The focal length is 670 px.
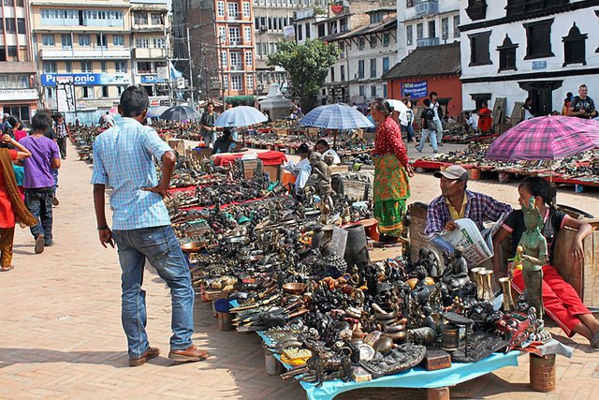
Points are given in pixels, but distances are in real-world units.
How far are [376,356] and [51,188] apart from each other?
671 centimetres

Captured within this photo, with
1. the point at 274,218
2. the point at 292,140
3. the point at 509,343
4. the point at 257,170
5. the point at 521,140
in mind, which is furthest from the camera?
the point at 292,140

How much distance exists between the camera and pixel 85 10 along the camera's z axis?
208 ft

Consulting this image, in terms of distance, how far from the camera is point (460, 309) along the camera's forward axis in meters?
4.75

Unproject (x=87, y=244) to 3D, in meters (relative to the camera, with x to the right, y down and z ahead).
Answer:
(-3.28, 0.68, 10.41)

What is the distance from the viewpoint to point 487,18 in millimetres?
29609

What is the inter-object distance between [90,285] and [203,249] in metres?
1.46

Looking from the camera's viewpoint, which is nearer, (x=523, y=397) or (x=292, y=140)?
(x=523, y=397)

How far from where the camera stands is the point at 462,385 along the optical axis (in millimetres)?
4629

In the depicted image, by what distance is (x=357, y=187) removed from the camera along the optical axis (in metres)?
10.5

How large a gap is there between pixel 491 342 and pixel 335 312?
3.80 ft

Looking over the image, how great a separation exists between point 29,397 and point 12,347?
3.96 feet

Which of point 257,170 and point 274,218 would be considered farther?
point 257,170

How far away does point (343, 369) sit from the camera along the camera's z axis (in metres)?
4.15

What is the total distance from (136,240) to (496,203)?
320 cm

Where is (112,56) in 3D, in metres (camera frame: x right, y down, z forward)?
(-17.80, -13.65, 64.19)

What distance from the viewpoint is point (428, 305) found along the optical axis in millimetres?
4727

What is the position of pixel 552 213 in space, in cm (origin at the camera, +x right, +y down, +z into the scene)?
(207, 11, 550)

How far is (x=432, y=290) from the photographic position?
4949 millimetres

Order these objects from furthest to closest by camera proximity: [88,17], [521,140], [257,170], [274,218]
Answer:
1. [88,17]
2. [257,170]
3. [274,218]
4. [521,140]

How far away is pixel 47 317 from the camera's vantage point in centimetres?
669

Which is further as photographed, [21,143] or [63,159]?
[63,159]

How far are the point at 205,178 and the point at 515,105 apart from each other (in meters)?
18.9
